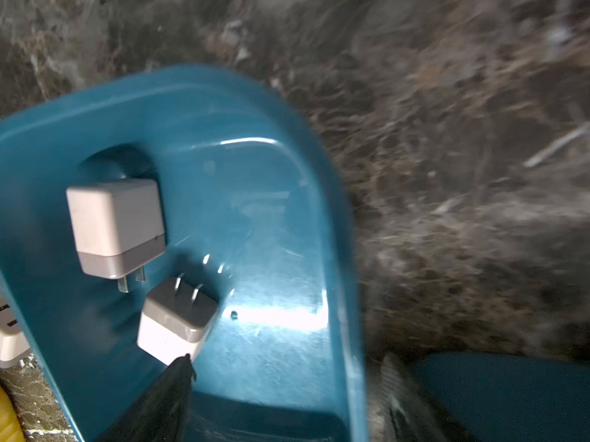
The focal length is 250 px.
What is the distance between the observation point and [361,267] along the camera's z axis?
0.145m

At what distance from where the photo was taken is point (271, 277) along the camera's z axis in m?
0.156

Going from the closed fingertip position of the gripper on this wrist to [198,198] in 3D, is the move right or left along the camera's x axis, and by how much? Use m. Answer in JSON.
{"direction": "left", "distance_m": 0.054}

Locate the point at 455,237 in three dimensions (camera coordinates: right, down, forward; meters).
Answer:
(0.081, 0.008, 0.131)

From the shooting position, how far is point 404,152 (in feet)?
0.408

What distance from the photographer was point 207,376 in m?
0.195

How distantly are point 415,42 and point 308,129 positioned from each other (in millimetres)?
56

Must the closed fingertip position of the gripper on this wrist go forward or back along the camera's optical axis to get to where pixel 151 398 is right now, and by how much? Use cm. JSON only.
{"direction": "back", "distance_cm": 2.6}

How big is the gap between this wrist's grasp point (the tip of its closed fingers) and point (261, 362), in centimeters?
9.7

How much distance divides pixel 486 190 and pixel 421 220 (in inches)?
1.17

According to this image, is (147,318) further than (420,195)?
Yes

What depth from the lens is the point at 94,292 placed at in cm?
16.1

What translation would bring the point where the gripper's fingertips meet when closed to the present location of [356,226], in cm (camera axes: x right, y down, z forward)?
(3.8, -4.9, 4.4)

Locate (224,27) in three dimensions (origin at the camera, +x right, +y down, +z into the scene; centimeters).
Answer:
(-3.6, -9.1, 12.4)

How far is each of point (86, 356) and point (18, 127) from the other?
13.6 centimetres

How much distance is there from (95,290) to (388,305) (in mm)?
191

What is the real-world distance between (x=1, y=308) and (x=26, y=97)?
175mm

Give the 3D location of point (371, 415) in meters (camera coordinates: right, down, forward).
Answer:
(0.052, 0.126, 0.173)

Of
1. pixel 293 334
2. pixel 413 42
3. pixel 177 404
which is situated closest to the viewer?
pixel 177 404

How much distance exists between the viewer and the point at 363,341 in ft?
0.521

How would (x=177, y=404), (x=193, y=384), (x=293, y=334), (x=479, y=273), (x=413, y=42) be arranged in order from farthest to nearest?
(x=193, y=384)
(x=293, y=334)
(x=479, y=273)
(x=413, y=42)
(x=177, y=404)

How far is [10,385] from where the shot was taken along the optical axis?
27.2 centimetres

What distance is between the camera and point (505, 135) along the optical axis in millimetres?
115

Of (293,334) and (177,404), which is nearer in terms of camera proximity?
(177,404)

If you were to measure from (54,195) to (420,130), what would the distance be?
0.646ft

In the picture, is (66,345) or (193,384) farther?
(193,384)

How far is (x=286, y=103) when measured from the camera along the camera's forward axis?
128 millimetres
